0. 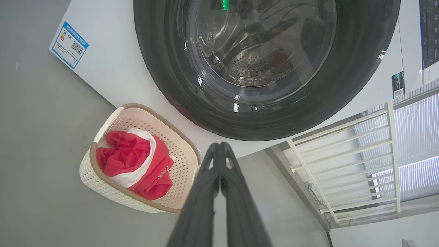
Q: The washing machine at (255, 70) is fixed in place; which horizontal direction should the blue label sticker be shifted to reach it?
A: Right.
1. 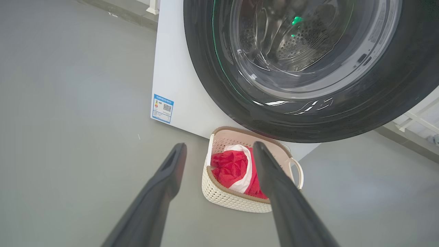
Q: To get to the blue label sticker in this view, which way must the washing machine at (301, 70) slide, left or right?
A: Left.
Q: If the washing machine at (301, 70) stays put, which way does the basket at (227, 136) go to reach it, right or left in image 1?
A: Right.
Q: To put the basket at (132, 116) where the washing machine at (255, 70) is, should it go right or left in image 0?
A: Right.
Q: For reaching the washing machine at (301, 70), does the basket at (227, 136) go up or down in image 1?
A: Up.
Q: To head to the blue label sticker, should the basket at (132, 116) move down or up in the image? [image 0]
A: Up.
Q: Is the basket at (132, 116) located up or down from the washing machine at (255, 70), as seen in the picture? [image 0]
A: Down.
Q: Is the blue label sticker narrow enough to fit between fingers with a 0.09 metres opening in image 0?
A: Yep.
